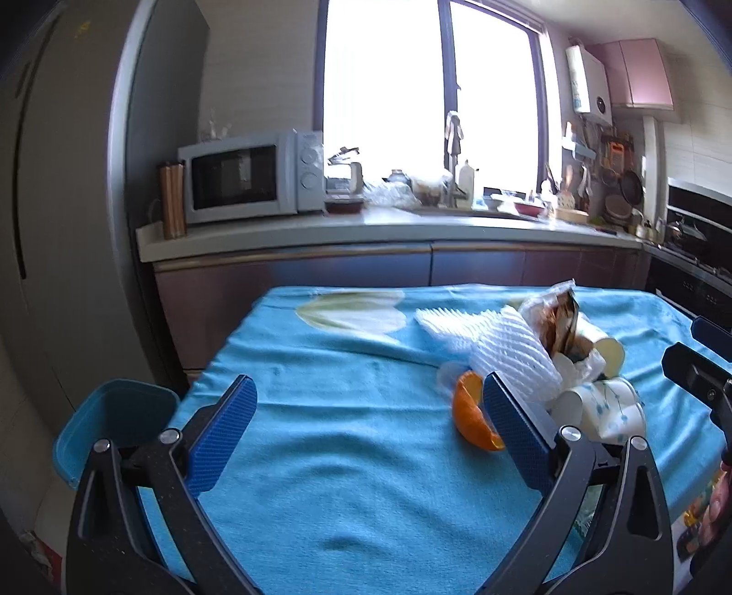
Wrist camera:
[request] Give me the depth of the blue-clothed counter at x=320, y=457. Use a full sentence.
[reply] In camera coordinates, the blue-clothed counter at x=320, y=457 has a depth of 18.2 centimeters.
[request] Which of the spot at x=311, y=239 and the spot at x=387, y=203 is the camera farther from? Use a full sentence.
[reply] Of the spot at x=311, y=239 and the spot at x=387, y=203, the more distant from the viewpoint is the spot at x=387, y=203.
[request] In terms of distance from the camera, does the spot at x=343, y=74 exceed the spot at x=378, y=488? Return a boolean.
[reply] True
[request] Tell me which of the spot at x=540, y=251 and the spot at x=152, y=359 sits nearer to the lens. Use a full sentence.
[reply] The spot at x=540, y=251 and the spot at x=152, y=359 differ in depth, and the closer of them is the spot at x=152, y=359.
[request] the depth at the spot at x=297, y=94? Use a full sentence.
[reply] The spot at x=297, y=94 sits 93.7 centimeters from the camera.
[request] How far would I have to move to get from the spot at x=311, y=239 to the blue-clothed counter at x=320, y=457 in a straight line? Use a full sentence.
[reply] Going straight from the spot at x=311, y=239 to the blue-clothed counter at x=320, y=457 covers 52.1 centimeters.
